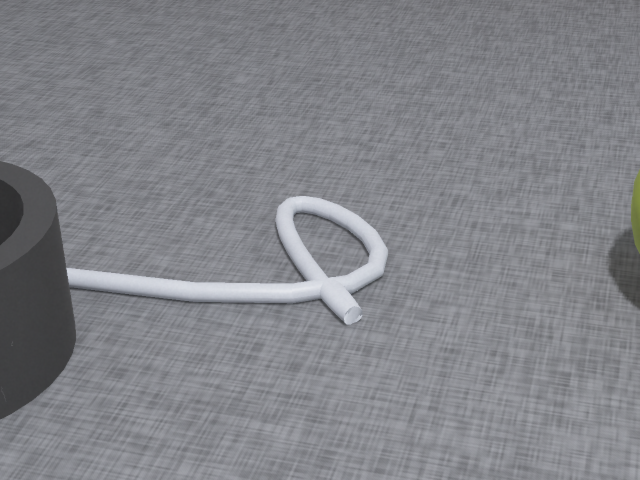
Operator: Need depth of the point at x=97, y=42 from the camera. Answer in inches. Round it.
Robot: 24
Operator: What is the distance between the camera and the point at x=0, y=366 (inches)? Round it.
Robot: 13
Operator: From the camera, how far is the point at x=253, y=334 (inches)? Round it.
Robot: 15
